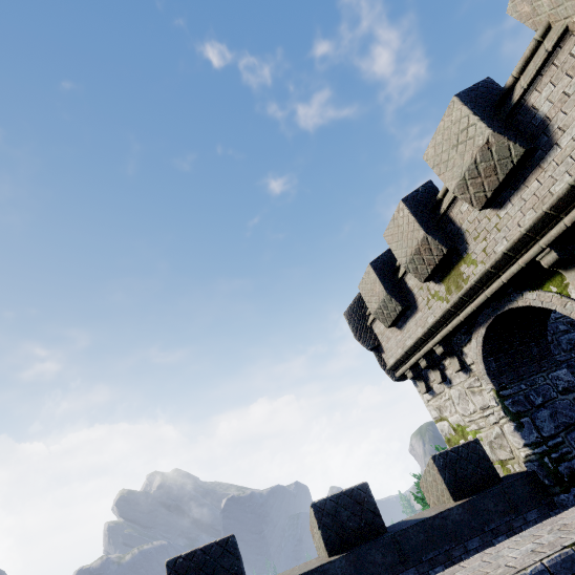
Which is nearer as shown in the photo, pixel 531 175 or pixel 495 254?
pixel 531 175

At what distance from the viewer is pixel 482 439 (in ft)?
29.7

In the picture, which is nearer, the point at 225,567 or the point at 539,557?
the point at 539,557

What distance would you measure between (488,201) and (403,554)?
702cm

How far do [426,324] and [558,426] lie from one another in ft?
12.0

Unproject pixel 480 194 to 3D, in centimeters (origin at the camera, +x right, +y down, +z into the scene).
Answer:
(372, -177, 676)

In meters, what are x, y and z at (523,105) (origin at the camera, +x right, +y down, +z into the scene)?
(3.98, -3.05, 6.02)

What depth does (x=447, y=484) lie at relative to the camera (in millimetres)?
7351

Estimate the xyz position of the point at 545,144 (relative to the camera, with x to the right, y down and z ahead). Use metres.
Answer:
(4.21, -2.32, 5.80)

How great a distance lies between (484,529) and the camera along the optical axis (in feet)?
22.0

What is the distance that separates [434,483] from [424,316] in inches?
165

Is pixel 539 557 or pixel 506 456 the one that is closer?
pixel 539 557

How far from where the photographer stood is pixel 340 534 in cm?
658

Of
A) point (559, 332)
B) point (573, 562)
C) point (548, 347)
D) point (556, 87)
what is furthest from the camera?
point (559, 332)

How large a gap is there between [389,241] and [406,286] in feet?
5.03

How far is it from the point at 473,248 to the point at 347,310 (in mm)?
6263

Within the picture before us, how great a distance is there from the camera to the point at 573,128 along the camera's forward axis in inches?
212

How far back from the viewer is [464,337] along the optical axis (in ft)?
29.4

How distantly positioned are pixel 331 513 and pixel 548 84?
8.58 meters

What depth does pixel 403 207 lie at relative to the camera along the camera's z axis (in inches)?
341

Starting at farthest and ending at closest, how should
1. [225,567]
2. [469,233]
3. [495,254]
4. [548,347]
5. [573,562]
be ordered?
1. [548,347]
2. [469,233]
3. [495,254]
4. [225,567]
5. [573,562]

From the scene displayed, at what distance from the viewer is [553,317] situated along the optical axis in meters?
11.8

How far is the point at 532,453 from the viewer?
7.51 meters
